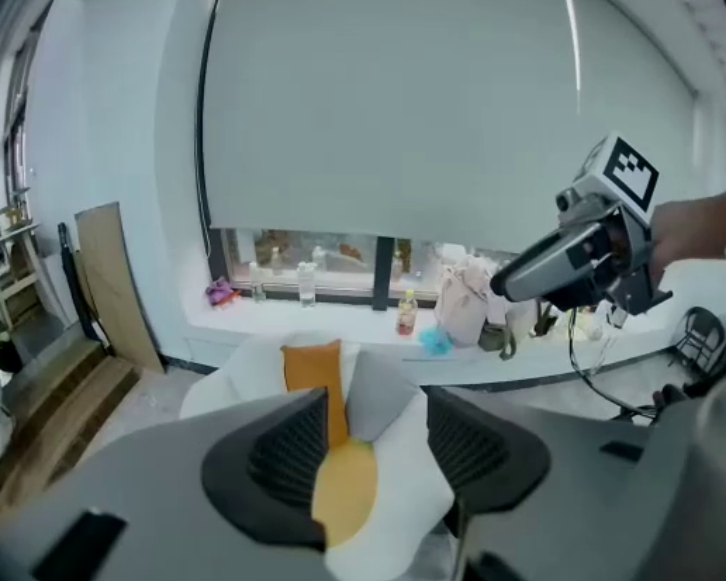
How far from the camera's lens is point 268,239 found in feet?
4.157

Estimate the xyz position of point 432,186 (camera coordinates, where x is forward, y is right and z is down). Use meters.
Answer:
(0.786, 0.281, -0.429)

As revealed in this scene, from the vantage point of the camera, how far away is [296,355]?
0.635 meters

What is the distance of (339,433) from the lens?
0.666 metres

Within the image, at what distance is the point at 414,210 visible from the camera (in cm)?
84.3

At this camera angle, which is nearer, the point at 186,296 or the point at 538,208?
the point at 538,208

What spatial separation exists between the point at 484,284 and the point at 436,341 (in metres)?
0.324

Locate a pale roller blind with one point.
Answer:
(393,80)

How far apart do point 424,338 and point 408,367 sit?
0.583 feet

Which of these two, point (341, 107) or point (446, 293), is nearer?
point (341, 107)

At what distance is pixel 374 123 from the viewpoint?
70.4 centimetres

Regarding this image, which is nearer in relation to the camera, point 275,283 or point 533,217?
point 533,217

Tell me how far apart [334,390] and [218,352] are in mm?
750

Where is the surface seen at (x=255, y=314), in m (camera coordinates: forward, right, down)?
(1.031, -0.549, 0.122)

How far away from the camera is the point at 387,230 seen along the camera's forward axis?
897mm

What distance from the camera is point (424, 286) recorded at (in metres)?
1.231

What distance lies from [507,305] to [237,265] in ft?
5.088

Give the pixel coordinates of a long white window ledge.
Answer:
(351, 321)

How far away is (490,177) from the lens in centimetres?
73.0
